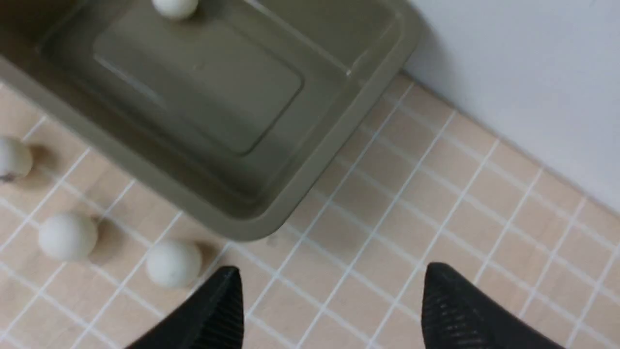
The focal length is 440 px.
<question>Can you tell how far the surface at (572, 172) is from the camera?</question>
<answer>around 41.4 cm</answer>
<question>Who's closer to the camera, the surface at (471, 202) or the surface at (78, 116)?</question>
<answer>the surface at (78, 116)</answer>
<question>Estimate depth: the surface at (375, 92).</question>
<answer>around 32.2 cm</answer>
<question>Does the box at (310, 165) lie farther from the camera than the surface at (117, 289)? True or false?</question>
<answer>false</answer>
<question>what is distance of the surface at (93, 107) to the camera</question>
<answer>around 37.7 cm</answer>
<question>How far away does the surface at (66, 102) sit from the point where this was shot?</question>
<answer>around 30.8 cm</answer>
